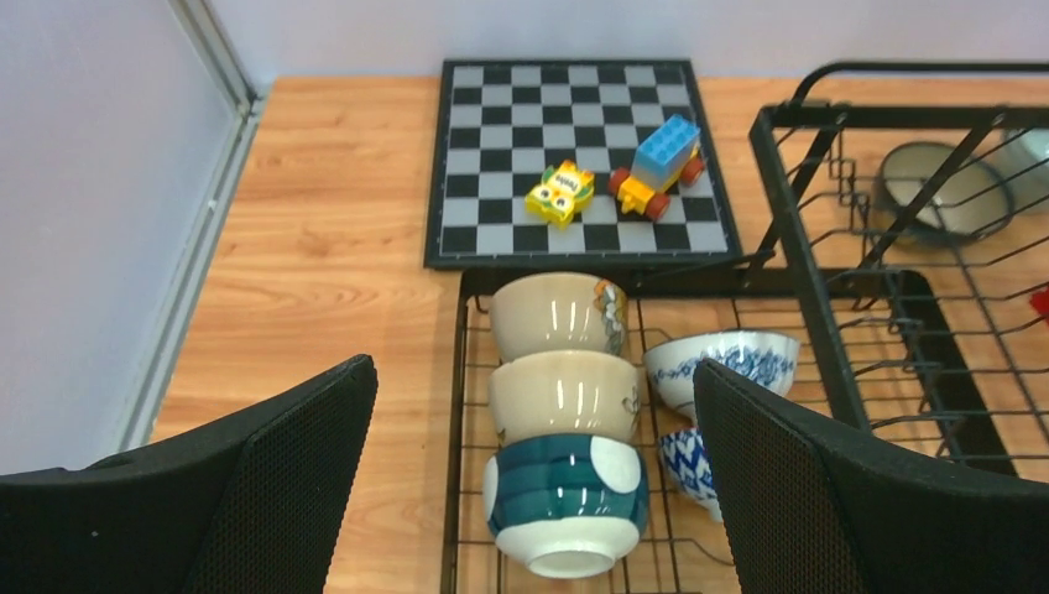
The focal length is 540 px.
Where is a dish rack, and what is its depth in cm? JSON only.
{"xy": [810, 297], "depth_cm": 24.2}
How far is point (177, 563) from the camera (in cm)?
6.9
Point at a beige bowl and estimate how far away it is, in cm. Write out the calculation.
Position in the image: (562, 390)
Endpoints: (489, 399), (637, 394)
Apparent size = √((637 - 489)² + (399 - 394)²) = 148 px
True size ≈ 10.4 cm
Distance from the camera = focal length × true size / apparent size = 540 × 10.4 / 148 = 37.9 cm
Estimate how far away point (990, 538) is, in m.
0.053
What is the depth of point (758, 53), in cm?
67.6
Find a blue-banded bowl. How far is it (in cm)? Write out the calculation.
Position in the image: (565, 482)
Endpoints: (485, 506), (648, 506)
Apparent size = 648 - 485 = 163 px
True size ≈ 10.3 cm
Distance from the camera = focal length × true size / apparent size = 540 × 10.3 / 163 = 34.1 cm
